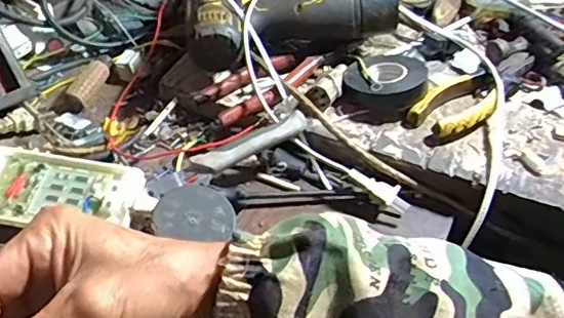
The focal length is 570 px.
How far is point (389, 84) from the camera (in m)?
0.505
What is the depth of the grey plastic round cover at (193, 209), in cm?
40.3
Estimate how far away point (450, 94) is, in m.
0.515
